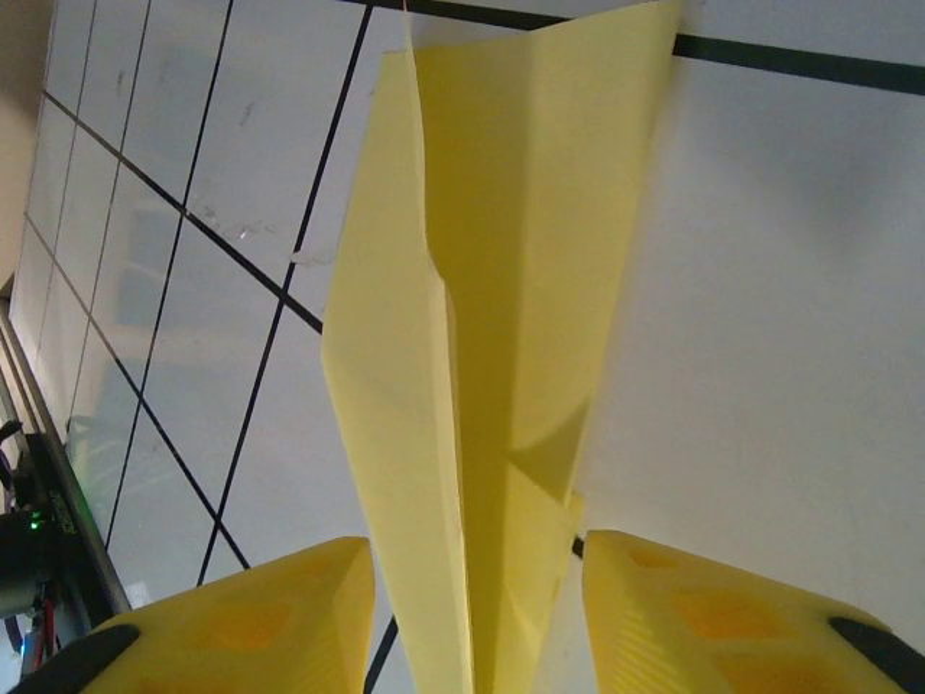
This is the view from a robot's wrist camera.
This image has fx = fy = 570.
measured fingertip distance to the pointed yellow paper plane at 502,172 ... 91 mm
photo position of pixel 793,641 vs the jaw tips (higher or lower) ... lower
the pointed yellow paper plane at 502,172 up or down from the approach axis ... up
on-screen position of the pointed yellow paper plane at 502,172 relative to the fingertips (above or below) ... above
